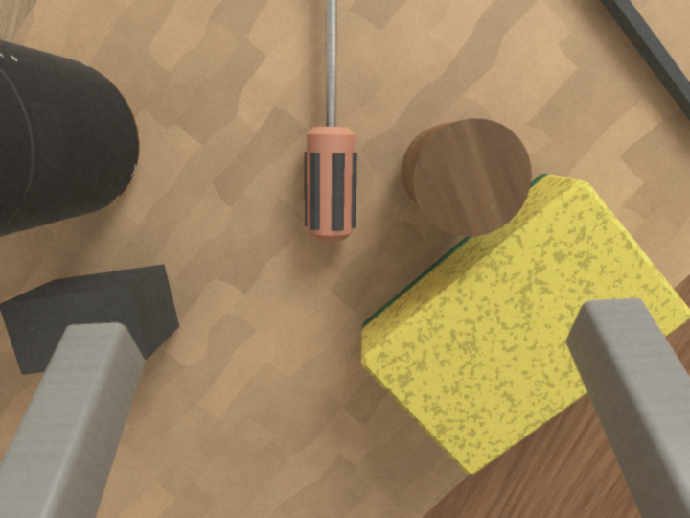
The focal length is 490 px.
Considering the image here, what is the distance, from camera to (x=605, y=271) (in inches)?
7.03

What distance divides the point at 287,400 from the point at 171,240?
9.5 centimetres

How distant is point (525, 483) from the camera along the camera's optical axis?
24.7cm

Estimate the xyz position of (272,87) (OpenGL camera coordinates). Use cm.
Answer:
(-3.1, 7.3, -20.7)

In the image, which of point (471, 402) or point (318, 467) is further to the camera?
point (318, 467)

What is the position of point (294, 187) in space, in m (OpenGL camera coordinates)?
(-0.022, 0.032, -0.216)

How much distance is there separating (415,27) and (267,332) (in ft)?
0.49

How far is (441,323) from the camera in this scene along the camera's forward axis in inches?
7.32

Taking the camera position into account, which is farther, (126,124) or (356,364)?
(356,364)

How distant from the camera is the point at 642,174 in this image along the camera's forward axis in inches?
8.22

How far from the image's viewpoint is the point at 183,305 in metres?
0.23

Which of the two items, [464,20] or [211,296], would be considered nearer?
[464,20]

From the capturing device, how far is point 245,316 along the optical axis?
0.23 m

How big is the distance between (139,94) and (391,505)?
0.762 ft

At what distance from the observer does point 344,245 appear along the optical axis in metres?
0.22

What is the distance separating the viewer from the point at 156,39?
20.4 centimetres

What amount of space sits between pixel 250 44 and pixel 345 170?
67 mm
